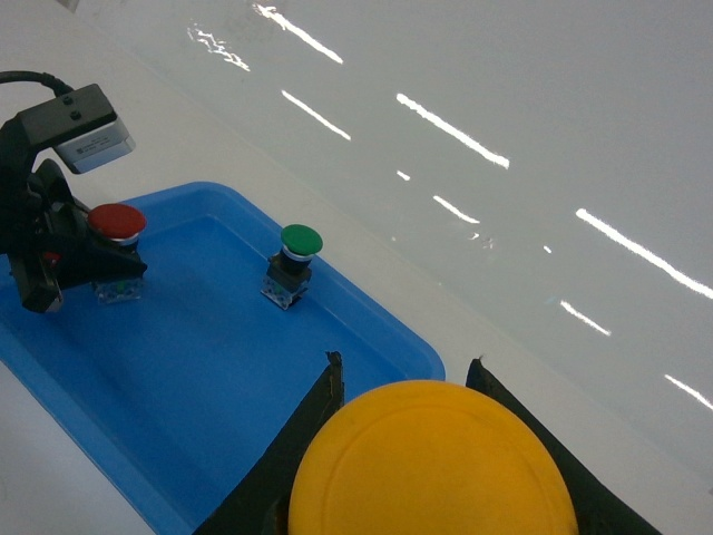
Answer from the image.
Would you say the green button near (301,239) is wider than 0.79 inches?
Yes.

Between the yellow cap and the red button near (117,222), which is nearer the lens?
The yellow cap.

